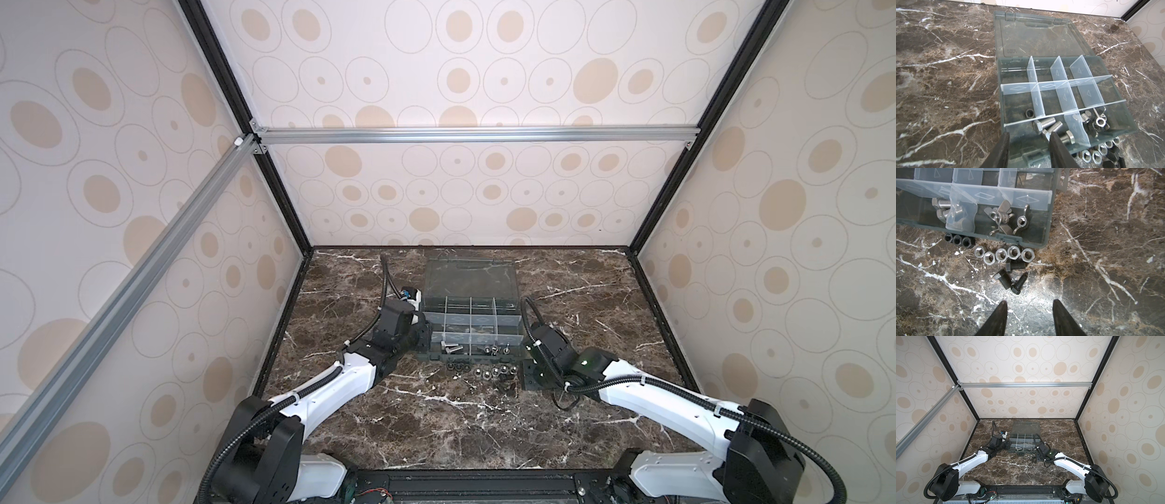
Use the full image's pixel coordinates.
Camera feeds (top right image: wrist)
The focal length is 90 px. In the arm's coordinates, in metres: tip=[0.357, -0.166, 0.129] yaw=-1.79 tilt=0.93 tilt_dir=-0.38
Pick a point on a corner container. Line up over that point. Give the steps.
Corner container: at (1019, 127)
Where the gripper would land: (1016, 135)
Gap right in the image ≈ 0.006 m
Gap up in the image ≈ 0.014 m
Image right, in the arm's axes = (cos(yaw), sin(yaw)) = (cos(-1.79), sin(-1.79)) = (-0.217, -0.976)
Image up, in the arm's axes = (-sin(yaw), cos(yaw)) = (0.976, -0.217)
Move = gap right × image right + gap up × image up = 0.006 × (-0.217, -0.976) + 0.014 × (0.976, -0.217) = (0.012, -0.009) m
Target = tip + move = (0.357, -0.166) + (0.012, -0.009) = (0.369, -0.175) m
Distance to move = √(0.012² + (-0.009)²) = 0.015 m
Lined up to begin with (within 0.02 m)? 0.015 < 0.02, so yes
